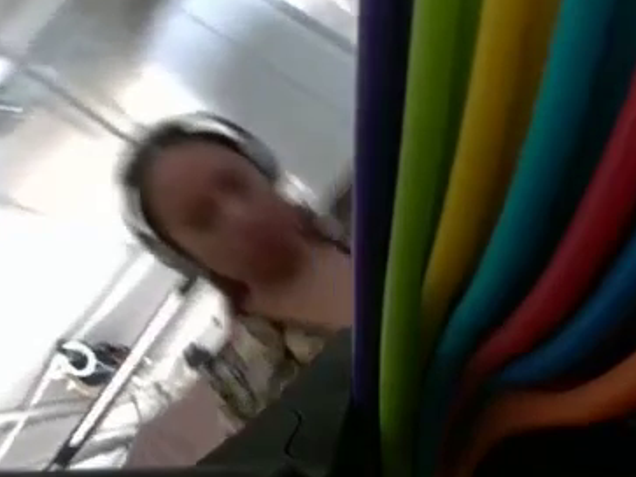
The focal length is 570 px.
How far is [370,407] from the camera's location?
0.262 feet

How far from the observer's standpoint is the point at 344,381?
0.259 feet

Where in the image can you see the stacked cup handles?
(594, 195)

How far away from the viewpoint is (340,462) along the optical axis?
0.200ft

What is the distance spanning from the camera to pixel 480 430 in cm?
7.6

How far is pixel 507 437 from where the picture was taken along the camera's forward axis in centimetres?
7.1
